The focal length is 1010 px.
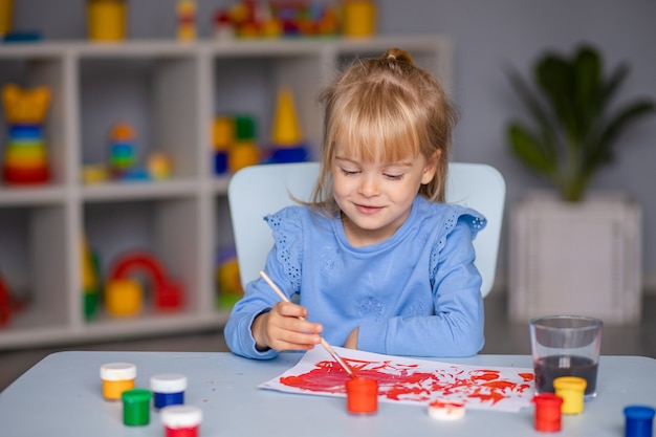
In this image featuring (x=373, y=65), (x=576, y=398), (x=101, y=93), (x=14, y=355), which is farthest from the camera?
(x=101, y=93)

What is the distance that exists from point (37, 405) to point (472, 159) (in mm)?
3001

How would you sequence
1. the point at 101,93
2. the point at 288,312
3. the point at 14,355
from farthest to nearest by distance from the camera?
1. the point at 101,93
2. the point at 14,355
3. the point at 288,312

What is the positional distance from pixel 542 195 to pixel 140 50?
1.52m

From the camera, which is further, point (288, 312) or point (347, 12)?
point (347, 12)

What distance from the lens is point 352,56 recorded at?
357 cm

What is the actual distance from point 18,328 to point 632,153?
7.64ft

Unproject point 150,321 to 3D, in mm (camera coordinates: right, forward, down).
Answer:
(-561, 3197, 325)

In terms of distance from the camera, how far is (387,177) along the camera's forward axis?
4.61 ft

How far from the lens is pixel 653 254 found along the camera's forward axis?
12.9ft

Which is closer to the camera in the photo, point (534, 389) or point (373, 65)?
point (534, 389)

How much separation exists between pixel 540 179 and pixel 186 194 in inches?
56.6

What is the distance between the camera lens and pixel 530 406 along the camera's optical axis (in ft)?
3.41

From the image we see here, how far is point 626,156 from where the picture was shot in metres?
3.88

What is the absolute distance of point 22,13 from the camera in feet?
11.4

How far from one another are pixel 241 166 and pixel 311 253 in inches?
73.8

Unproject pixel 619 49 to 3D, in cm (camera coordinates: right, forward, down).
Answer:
(111, 386, -64)

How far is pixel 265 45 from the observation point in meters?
3.26

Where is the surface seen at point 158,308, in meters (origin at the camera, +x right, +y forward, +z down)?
(-0.55, 3.31, 0.29)

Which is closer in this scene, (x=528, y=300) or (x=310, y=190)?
(x=310, y=190)

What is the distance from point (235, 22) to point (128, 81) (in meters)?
0.49

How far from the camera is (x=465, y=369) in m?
1.19

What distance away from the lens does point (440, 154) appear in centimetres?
152
